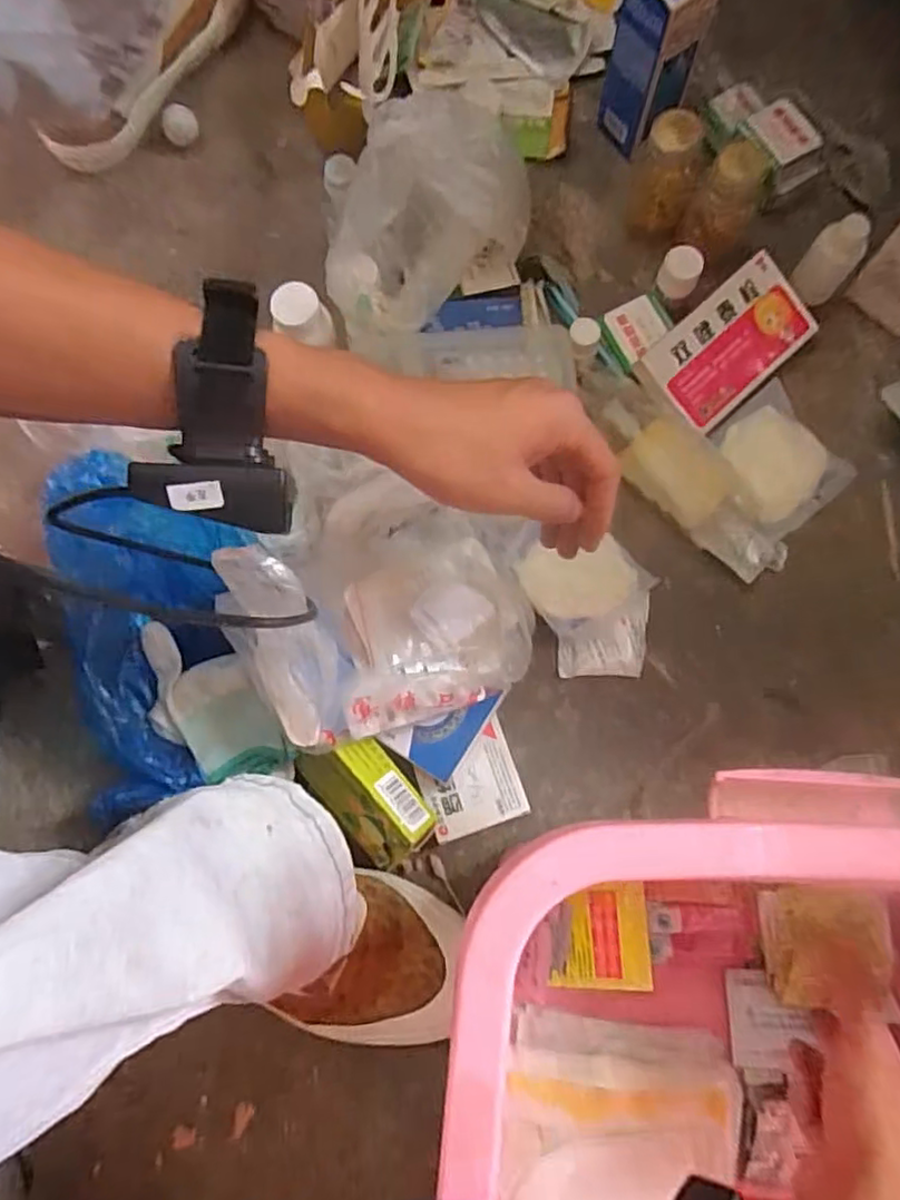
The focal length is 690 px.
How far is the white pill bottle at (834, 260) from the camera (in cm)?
55.0
